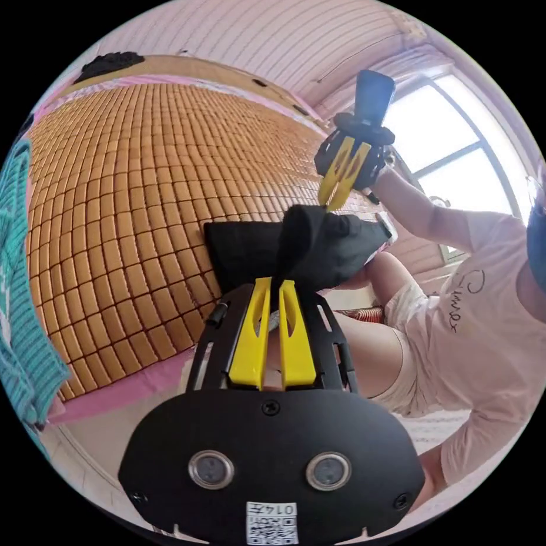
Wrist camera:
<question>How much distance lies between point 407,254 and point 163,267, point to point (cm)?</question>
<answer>252.4 centimeters or so.</answer>
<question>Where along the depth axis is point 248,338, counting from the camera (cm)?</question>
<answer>I'd estimate 7.6 centimeters.</answer>
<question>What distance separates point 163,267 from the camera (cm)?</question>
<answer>I'd say 20.8 centimeters.</answer>
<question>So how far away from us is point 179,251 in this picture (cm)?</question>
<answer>22.9 centimeters.</answer>
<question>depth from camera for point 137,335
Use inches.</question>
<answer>The camera is 6.3 inches from point 137,335.</answer>
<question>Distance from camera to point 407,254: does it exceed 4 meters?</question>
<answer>No</answer>
